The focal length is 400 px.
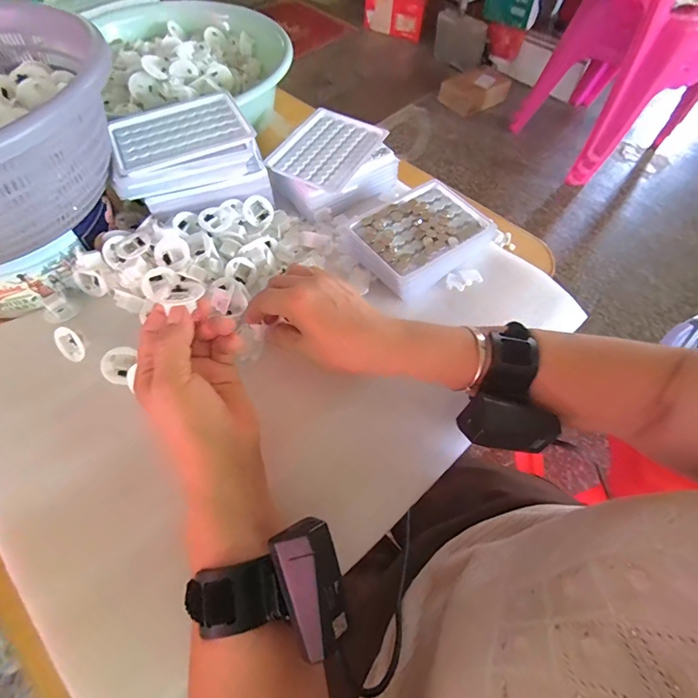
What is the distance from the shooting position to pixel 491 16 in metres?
2.074

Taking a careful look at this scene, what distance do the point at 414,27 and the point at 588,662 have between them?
2.919 m

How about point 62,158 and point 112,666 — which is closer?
point 112,666

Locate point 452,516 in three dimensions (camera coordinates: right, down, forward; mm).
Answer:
(120, 194, 464)

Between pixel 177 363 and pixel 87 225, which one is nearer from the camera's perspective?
pixel 177 363

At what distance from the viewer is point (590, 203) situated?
166.5 centimetres

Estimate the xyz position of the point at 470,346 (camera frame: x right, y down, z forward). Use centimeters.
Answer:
(9.1, -0.2, 30.1)

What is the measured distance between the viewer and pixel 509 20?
2.043 m

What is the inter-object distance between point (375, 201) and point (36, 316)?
1.255 feet

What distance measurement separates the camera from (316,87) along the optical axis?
1946mm

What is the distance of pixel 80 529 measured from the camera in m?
0.295

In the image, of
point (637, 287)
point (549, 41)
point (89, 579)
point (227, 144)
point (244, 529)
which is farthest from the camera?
point (549, 41)

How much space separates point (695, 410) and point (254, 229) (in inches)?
16.10

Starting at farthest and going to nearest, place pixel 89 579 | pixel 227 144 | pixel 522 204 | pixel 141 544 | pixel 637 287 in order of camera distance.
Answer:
pixel 522 204, pixel 637 287, pixel 227 144, pixel 141 544, pixel 89 579

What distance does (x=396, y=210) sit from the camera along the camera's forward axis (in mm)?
425

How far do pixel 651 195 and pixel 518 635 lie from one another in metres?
2.083

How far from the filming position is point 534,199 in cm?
163.2

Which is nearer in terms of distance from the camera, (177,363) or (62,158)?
(177,363)

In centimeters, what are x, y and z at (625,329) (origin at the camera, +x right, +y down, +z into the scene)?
(90.2, -6.2, 130.5)

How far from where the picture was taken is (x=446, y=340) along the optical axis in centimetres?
30.2

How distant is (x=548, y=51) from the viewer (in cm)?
206.0

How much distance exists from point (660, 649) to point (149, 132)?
0.544m

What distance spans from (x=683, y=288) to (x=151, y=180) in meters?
1.743
